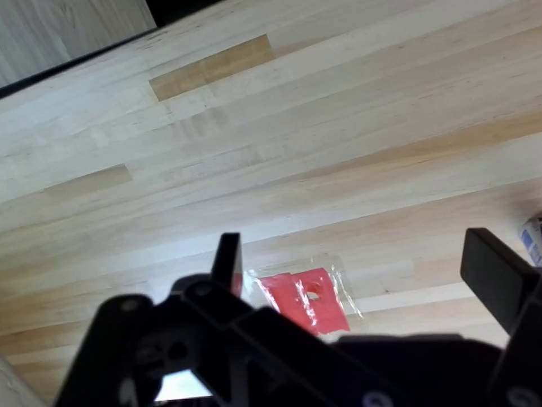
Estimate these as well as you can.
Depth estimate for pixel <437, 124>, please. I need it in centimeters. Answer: 55.9
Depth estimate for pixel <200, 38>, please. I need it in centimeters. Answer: 56.4
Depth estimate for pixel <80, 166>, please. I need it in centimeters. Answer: 71.4
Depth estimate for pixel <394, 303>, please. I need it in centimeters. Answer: 72.7
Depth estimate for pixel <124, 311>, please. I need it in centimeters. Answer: 10.5
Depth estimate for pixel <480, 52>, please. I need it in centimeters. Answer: 50.7
